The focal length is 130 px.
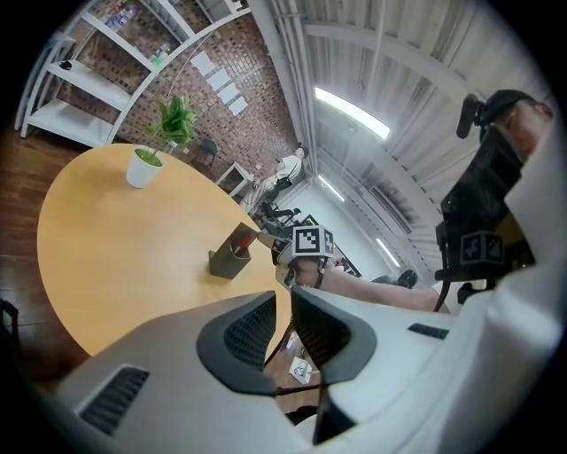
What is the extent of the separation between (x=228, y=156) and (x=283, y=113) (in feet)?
4.663

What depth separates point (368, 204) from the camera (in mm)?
3189

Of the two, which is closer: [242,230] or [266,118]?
[242,230]

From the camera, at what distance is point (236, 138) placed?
83.47 inches

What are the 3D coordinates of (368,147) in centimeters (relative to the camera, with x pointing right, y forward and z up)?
(142.7, 186.7, 134.4)

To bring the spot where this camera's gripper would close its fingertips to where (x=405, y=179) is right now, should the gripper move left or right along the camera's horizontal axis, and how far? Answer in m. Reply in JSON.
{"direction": "right", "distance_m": 1.996}

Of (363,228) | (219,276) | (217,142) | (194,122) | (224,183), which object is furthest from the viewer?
(363,228)

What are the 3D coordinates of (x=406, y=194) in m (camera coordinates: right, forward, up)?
(2.120, 1.842, 0.560)

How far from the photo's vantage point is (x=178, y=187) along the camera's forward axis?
17.72 inches

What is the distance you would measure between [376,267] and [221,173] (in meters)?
5.031

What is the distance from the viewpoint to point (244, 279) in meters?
0.438

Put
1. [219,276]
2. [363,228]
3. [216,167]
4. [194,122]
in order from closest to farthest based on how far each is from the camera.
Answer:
[219,276] < [194,122] < [216,167] < [363,228]

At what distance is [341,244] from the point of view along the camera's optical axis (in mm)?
3990

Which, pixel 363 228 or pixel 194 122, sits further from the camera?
pixel 363 228

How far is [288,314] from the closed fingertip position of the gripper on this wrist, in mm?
467

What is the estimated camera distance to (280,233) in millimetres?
2335

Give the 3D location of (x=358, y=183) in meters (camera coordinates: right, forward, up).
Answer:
(1.794, 2.959, 1.065)

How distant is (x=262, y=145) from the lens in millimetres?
2681

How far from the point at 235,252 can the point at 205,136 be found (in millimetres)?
2265

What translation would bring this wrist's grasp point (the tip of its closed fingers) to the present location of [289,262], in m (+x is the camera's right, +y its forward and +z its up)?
(0.001, 0.175, -0.026)

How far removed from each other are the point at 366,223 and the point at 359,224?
24.0cm

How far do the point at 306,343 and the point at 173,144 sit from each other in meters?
2.432

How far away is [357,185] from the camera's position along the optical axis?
309.7 centimetres

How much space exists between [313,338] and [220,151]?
2751mm

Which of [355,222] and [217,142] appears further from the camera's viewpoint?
[355,222]

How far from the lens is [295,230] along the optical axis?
29.0 cm

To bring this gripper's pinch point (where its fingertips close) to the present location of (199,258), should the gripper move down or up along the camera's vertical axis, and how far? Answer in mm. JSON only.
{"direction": "down", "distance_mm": 37}
